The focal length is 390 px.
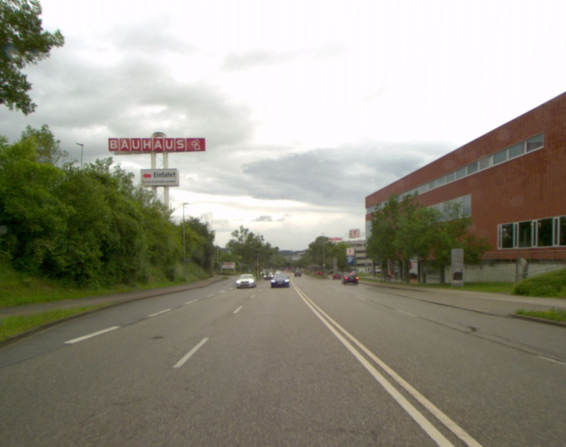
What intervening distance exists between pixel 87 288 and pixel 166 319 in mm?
13857

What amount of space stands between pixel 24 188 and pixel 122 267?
10835 mm

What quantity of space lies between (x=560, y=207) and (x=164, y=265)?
39.4 m

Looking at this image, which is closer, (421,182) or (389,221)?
(389,221)

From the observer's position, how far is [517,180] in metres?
39.4

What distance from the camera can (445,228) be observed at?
35.2 metres

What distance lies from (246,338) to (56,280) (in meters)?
19.1

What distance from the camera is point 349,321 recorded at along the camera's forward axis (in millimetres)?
12834

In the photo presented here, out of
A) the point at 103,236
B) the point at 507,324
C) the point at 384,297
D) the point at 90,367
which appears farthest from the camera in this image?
the point at 103,236

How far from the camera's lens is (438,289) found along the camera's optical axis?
3237 centimetres

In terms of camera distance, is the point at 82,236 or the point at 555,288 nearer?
the point at 555,288

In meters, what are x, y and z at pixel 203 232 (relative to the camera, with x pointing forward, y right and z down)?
(77.78, -15.84, 2.18)

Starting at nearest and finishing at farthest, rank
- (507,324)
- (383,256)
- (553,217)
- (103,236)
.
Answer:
1. (507,324)
2. (103,236)
3. (553,217)
4. (383,256)

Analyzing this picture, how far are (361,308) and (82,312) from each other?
1176 cm

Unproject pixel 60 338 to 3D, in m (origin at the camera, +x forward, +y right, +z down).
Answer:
(10.18, -6.05, 3.13)

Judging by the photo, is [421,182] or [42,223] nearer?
[42,223]

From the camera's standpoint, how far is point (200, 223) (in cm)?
8006

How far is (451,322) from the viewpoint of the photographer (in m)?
12.7

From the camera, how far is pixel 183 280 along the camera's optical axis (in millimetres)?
49419

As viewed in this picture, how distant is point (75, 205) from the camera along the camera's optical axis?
977 inches

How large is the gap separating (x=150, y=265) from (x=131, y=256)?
26.5 feet

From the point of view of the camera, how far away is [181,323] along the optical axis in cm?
1318

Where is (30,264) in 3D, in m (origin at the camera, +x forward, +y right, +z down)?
(21.56, -14.16, 2.37)
